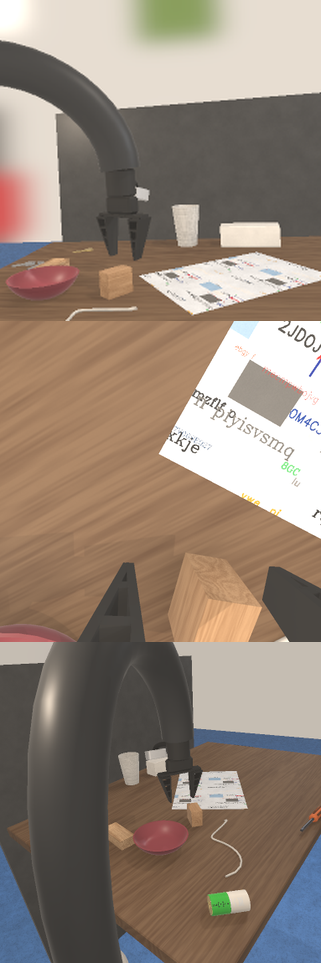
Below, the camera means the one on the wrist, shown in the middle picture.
Depth reading at the block near column 211, row 602 in cm? A rough figure will do.
Answer:
about 13 cm
I'd like the distance from the camera to point column 295, row 391. Report lengths in cm. A rough figure will do.
Answer:
about 15 cm
Between point column 207, row 353 and point column 83, row 626, which is further from where the shot was taken?
Answer:
point column 83, row 626
Report the depth value at point column 32, row 591. Report lengths in cm. A rough figure will do.
Answer:
about 16 cm
